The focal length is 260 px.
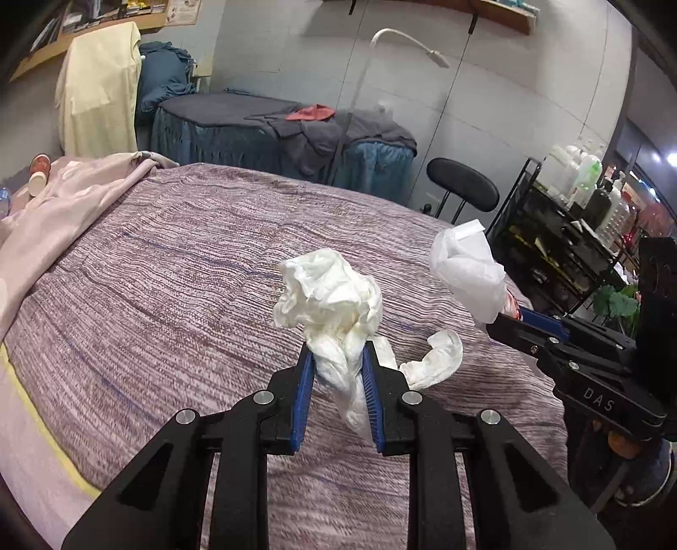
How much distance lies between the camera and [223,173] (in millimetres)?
388

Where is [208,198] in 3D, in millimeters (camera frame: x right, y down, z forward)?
(-190, -124, 327)

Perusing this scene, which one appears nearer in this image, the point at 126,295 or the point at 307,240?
the point at 126,295

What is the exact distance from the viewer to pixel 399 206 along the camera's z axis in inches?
14.80

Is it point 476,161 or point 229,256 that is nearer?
point 229,256

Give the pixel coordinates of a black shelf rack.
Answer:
(562, 237)

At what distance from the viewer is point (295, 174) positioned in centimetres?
68.1

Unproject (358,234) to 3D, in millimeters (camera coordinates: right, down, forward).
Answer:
(22, -59, 303)

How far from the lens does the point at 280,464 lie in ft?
0.447

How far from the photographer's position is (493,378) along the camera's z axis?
0.677ft

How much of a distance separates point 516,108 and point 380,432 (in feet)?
4.006

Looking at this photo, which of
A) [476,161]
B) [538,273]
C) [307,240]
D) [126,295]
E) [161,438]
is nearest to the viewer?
[161,438]

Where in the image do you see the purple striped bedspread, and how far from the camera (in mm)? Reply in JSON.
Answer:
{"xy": [169, 262], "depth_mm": 232}

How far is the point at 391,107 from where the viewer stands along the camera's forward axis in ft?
3.436

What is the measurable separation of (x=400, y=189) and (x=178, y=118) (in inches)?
46.87

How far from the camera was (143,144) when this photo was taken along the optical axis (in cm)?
121.7

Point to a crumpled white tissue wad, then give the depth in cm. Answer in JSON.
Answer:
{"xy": [330, 292], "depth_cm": 12.1}

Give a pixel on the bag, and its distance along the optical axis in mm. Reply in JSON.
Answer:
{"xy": [465, 267], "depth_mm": 142}

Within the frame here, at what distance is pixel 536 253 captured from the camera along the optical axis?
1.826 feet

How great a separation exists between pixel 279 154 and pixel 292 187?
389mm

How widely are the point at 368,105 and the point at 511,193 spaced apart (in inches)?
32.46
